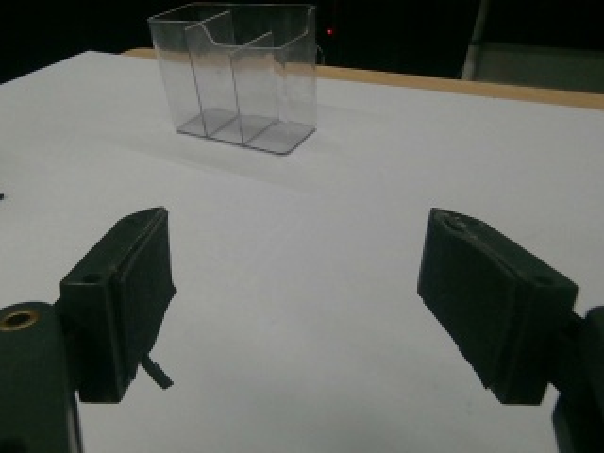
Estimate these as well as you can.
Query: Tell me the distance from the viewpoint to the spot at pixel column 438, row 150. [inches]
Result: 13.2
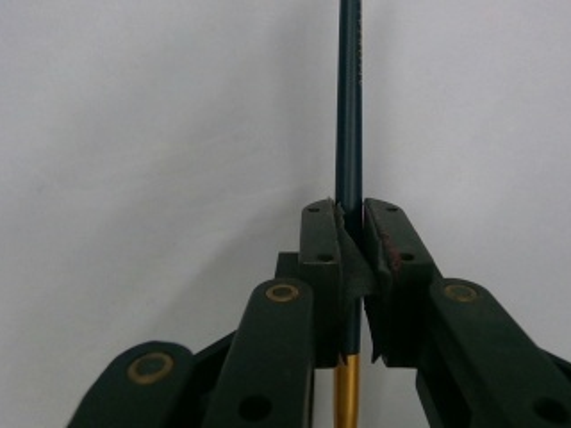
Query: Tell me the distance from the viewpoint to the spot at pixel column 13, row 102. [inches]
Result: 5.0
